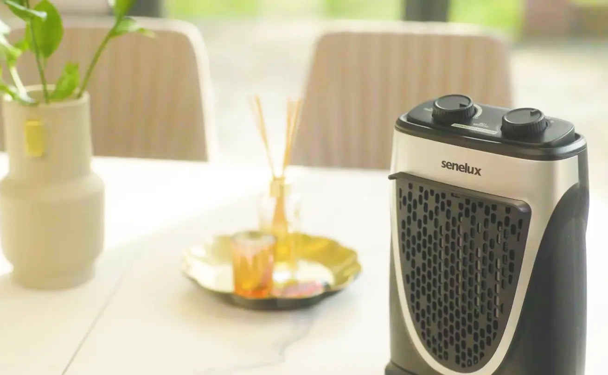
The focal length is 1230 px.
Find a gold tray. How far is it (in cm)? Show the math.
Location: (309, 275)
Edge pixels: (182, 270), (359, 272)
Size in the image = √((359 - 182)² + (272 - 270)²) = 177 px
Actual size ≈ 22.2 cm
Distance from the camera = focal length · actual size / size in the image = 1230 · 22.2 / 177 = 154.3 cm
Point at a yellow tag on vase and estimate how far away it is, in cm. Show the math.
Location: (34, 138)
Edge pixels: (33, 119), (35, 156)
Size in the image = √((35 - 33)² + (156 - 119)²) = 37 px
Actual size ≈ 4.3 cm
Distance from the camera = focal length · actual size / size in the image = 1230 · 4.3 / 37 = 142.9 cm
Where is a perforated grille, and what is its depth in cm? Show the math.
Location: (458, 267)
Edge pixels: (451, 187), (469, 371)
Size in the image = √((469 - 451)² + (371 - 187)²) = 185 px
Actual size ≈ 18.5 cm
Distance from the camera = focal length · actual size / size in the image = 1230 · 18.5 / 185 = 123.0 cm
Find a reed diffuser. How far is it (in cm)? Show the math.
Location: (281, 192)
Edge pixels: (288, 101), (289, 276)
Size in the image = √((289 - 288)² + (276 - 101)²) = 175 px
Actual size ≈ 22.1 cm
Distance from the camera = focal length · actual size / size in the image = 1230 · 22.1 / 175 = 155.3 cm
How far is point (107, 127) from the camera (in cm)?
225.1
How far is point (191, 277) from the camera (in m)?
1.472
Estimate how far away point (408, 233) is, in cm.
126.7
